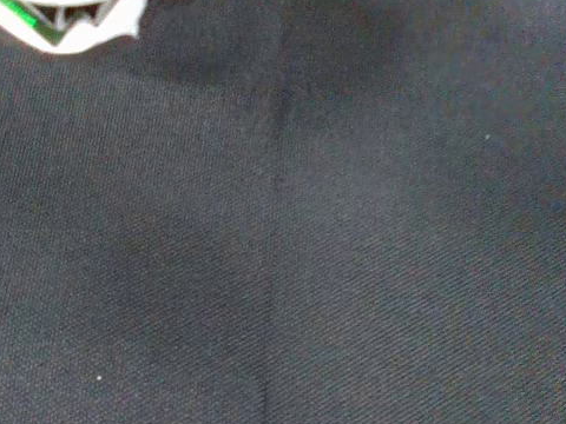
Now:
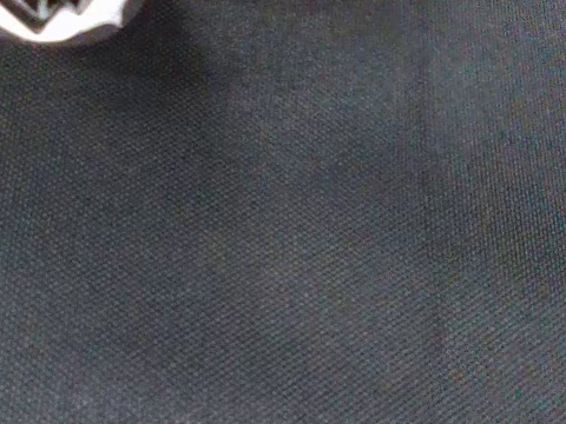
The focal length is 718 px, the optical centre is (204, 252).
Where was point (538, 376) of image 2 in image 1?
[341, 334]
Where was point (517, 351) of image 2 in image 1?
[327, 316]
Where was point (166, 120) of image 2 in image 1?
[81, 134]
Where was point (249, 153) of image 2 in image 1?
[142, 161]
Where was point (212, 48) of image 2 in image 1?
[123, 80]
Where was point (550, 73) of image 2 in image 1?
[389, 105]
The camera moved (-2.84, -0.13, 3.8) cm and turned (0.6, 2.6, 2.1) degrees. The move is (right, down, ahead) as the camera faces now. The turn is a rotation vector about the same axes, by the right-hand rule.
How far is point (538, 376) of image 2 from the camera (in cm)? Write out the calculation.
Match in image 1: (341, 334)
Lens distortion: small
Without the rotation = (341, 334) rotated by (-0.6, -2.6, -2.1) degrees = (311, 337)
Shift in x = 311 - 538 = -227 px
Pixels from centre = 311 - 204 = 107 px
Depth = (focal length * move right - pixels from centre * move ahead) / shift = (718 * (-2.84) - 107 * 3.8) / (-227) = (-2039.12 - 406.6) / (-227) = -2445.72 / (-227) = 10.8 cm
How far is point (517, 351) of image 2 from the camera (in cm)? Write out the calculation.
Match in image 1: (327, 316)
Lens distortion: small
Without the rotation = (327, 316) rotated by (-0.6, -2.6, -2.1) degrees = (296, 319)
Shift in x = 296 - 517 = -221 px
Pixels from centre = 296 - 204 = 92 px
Depth = (focal length * move right - pixels from centre * move ahead) / shift = (718 * (-2.84) - 92 * 3.8) / (-221) = (-2039.12 - 349.6) / (-221) = -2388.72 / (-221) = 10.8 cm
